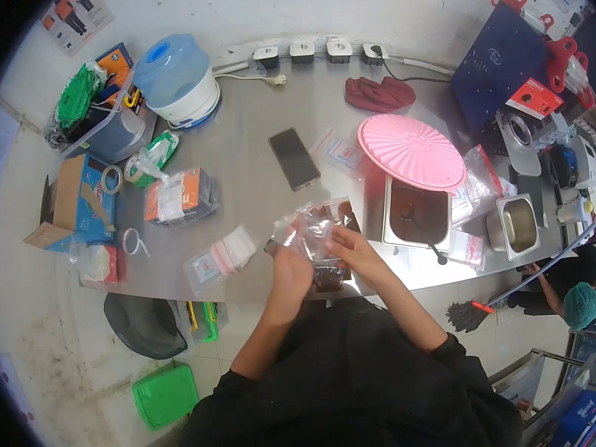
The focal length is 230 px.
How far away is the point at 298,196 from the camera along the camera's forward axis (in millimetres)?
1019

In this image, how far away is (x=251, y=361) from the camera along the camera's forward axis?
32.2cm

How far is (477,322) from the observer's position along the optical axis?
1101mm

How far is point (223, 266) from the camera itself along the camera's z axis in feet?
1.725

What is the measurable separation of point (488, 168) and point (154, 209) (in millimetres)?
956

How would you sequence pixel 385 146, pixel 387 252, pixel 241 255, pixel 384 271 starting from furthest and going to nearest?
pixel 387 252
pixel 241 255
pixel 385 146
pixel 384 271

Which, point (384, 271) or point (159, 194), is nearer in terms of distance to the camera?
point (384, 271)

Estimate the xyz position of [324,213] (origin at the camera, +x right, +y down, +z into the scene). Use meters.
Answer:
(0.060, -0.023, 0.519)

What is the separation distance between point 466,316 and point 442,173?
4.184 ft

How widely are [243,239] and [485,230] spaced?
67.6 cm

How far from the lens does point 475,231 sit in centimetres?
55.3

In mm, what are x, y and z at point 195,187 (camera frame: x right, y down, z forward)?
(-253, -89, 517)

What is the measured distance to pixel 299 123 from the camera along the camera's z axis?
90.1 cm

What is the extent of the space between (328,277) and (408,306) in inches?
8.70

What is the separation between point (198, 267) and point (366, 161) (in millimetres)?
506

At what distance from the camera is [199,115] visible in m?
0.612

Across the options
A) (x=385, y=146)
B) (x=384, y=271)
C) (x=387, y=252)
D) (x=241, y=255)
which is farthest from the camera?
(x=387, y=252)

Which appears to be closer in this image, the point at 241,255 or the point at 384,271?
the point at 384,271

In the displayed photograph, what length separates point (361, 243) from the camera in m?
0.352

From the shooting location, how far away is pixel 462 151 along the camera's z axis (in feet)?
2.156

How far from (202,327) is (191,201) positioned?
32.38 inches

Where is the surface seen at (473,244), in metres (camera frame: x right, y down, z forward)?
(0.458, 0.054, 0.471)
